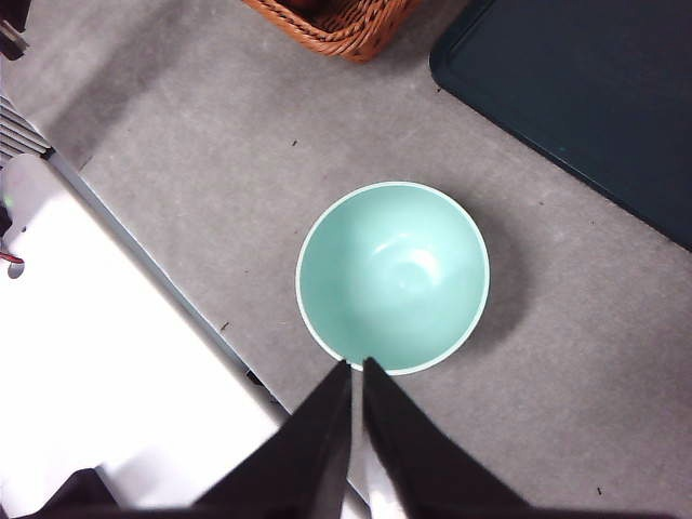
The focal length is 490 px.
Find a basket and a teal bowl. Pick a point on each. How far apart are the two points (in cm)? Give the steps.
Basket: pixel (351, 29), depth ≈ 33.5 cm
Teal bowl: pixel (393, 273), depth ≈ 34.5 cm
Gap across the image ≈ 17.0 cm
Depth gap = 34.5 − 33.5 = 1.0 cm
Distance = √(gap across the image² + depth gap²) = √(17.0² + 1.0²) = 17.0 cm
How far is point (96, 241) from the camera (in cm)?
43.0
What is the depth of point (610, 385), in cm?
29.7
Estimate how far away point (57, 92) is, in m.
0.49
